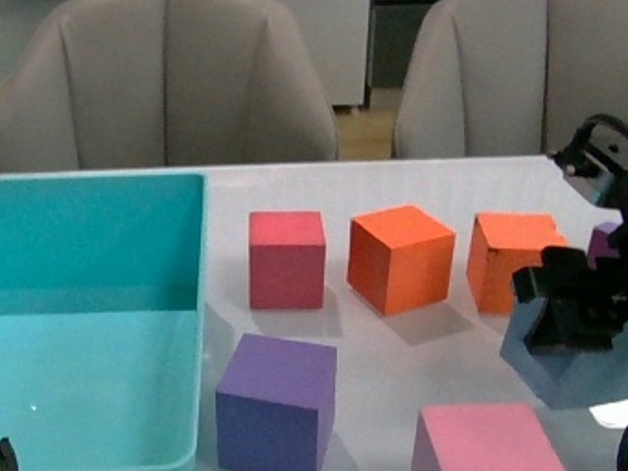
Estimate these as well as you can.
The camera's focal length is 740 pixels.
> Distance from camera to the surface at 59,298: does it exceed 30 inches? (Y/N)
N
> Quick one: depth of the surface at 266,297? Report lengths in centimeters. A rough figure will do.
Estimated at 58 centimeters.
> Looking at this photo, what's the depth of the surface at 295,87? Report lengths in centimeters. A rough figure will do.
Around 98 centimeters.
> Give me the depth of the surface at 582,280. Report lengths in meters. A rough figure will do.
I'd say 0.41 meters.
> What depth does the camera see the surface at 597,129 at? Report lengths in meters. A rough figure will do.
The surface at 597,129 sits about 0.39 meters away.
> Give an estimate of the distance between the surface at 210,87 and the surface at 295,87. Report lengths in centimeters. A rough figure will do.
~14 centimeters
